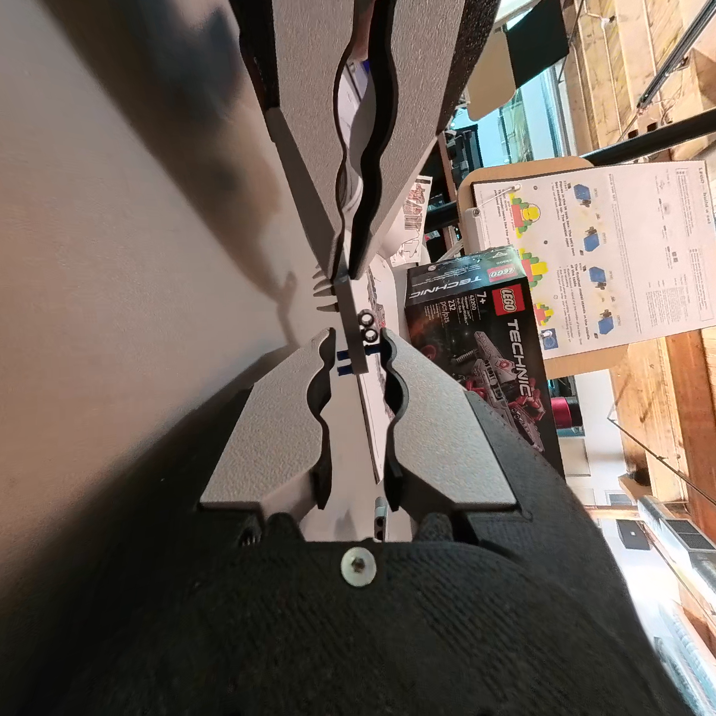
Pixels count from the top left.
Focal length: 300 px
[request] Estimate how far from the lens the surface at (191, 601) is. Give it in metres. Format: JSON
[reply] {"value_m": 0.046}
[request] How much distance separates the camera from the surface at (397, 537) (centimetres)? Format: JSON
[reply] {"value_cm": 23.1}
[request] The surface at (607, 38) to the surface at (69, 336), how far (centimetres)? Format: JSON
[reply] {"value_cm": 818.2}
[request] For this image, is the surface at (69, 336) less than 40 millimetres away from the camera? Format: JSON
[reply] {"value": false}
